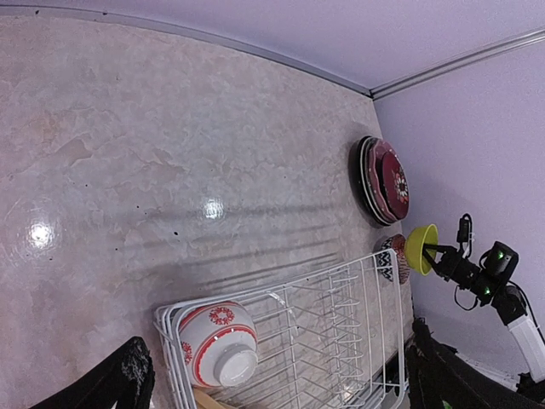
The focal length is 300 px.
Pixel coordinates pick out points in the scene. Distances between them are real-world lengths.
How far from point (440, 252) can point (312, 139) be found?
37.4 cm

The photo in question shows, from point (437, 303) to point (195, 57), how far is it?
91.0 centimetres

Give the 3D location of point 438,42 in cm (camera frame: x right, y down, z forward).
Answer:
(40.4, -39.7, 58.3)

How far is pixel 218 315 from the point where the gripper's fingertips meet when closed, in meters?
0.207

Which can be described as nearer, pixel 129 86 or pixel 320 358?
pixel 129 86

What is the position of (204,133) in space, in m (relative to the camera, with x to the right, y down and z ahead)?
(-0.096, -0.100, 0.407)

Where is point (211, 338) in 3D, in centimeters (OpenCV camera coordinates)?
(-6.0, 12.9, 26.8)

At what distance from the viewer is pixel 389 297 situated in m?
0.691

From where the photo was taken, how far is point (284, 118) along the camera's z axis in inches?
20.92

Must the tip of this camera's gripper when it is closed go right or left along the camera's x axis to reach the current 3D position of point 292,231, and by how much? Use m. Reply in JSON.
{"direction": "right", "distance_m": 0.030}

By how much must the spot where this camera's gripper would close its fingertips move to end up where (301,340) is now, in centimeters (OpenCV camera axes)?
(4.4, 17.2, 36.7)

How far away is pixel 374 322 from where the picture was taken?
0.625 m

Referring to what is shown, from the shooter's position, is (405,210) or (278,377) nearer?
(278,377)

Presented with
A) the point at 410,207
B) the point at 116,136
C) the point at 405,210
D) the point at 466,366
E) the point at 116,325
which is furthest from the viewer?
the point at 410,207

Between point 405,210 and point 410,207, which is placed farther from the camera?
point 410,207

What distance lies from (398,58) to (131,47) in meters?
0.629

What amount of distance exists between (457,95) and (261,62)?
581mm

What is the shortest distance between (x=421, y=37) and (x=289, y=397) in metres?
0.783

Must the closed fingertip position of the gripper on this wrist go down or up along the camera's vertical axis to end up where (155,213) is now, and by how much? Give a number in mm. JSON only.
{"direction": "up", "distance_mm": 41}

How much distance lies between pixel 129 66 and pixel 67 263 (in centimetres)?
25.6

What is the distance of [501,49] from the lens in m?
0.574

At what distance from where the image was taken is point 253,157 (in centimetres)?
46.2

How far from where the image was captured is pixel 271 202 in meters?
0.471

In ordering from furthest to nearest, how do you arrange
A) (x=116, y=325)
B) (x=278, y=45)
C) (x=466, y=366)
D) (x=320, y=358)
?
(x=278, y=45)
(x=320, y=358)
(x=116, y=325)
(x=466, y=366)

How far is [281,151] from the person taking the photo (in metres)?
0.508

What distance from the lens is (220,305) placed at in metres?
0.299

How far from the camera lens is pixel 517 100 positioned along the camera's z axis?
58.3 centimetres
